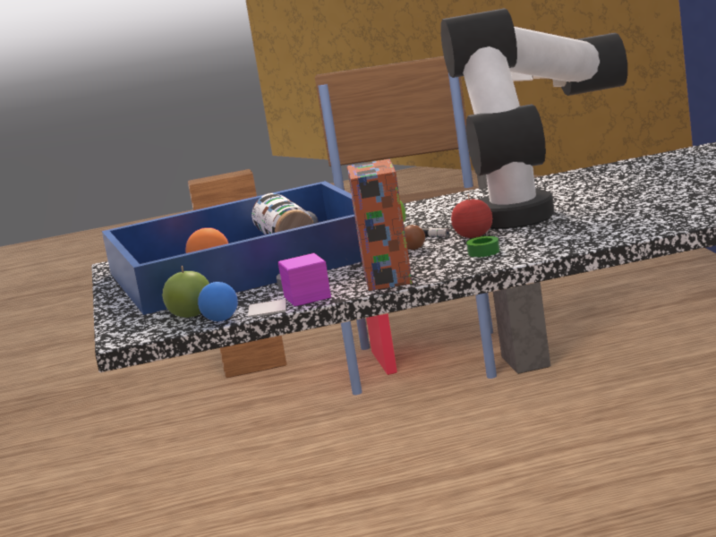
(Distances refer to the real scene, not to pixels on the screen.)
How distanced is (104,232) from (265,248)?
13.83 inches

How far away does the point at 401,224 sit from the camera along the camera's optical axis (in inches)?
80.98

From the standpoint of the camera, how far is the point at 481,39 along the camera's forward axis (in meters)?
2.340

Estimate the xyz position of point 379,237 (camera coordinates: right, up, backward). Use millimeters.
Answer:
(30, 45, -2060)

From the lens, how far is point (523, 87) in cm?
620.7

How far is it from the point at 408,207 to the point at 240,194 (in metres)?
1.691

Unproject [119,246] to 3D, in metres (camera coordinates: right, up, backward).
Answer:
(-0.380, 0.035, -2.271)

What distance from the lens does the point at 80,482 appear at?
3692 mm

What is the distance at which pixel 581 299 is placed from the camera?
4.512 meters

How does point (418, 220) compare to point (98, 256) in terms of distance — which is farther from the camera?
point (98, 256)

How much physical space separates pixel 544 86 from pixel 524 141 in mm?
3920

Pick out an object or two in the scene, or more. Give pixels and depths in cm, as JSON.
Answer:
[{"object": "jar", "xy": [278, 214], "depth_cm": 231.5}]

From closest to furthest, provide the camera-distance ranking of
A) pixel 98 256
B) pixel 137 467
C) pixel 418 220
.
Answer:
1. pixel 418 220
2. pixel 137 467
3. pixel 98 256

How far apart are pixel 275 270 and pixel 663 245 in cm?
58.8

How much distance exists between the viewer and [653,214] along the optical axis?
88.40 inches

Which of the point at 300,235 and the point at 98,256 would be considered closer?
the point at 300,235

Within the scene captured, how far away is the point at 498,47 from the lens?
2.346 m

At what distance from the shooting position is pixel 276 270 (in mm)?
2198
